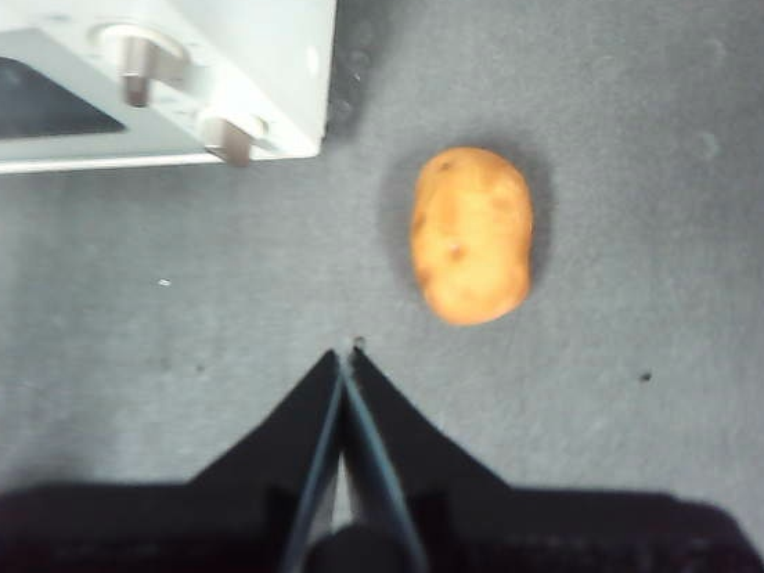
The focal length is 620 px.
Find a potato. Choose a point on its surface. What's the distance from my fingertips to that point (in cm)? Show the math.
Where the fingertips would meet: at (348, 363), depth: about 13.4 cm
Potato: at (471, 217), depth: about 29.5 cm
Forward = object depth - fingertip depth = 29.5 - 13.4 = 16.1 cm
Right of the fingertips: about 5.8 cm
Down from the fingertips: about -3.8 cm
Distance = sqrt(forward^2 + right^2 + down^2) = sqrt(16.1^2 + 5.8^2 + (-3.8)^2) = 17.5 cm
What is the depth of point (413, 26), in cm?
39.0
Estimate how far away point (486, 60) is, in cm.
37.0
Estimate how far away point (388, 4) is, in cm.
39.9
